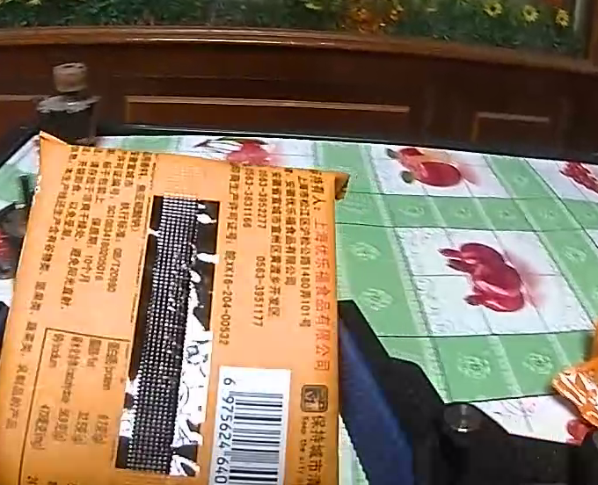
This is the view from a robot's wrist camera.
(1) What distance is the surface at <150, 335> from the camera at? Use cm. No need to be exact.
Solution: 10 cm
(2) I'd like the distance from the camera to the surface at <408, 235>. Use cm. No need to be exact.
Solution: 46 cm
(3) between the surface at <87, 349> and the surface at <366, 89> which is further from camera
Solution: the surface at <366, 89>
(4) What's the range from the camera to the surface at <366, 75>? Use cm. No need to be exact.
Solution: 122 cm
